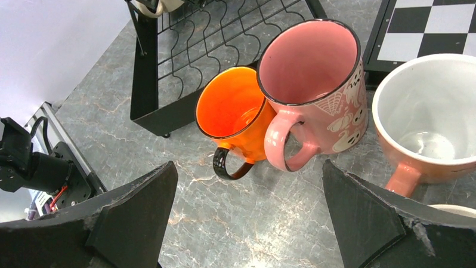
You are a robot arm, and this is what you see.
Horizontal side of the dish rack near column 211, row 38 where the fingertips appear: right
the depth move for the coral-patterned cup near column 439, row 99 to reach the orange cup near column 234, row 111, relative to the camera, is farther
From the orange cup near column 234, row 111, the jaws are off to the right as seen in the photo.
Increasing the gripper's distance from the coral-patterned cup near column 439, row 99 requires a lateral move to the left.
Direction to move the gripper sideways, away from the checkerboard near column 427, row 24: left.
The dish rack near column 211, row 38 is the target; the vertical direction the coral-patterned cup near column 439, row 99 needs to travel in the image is up.
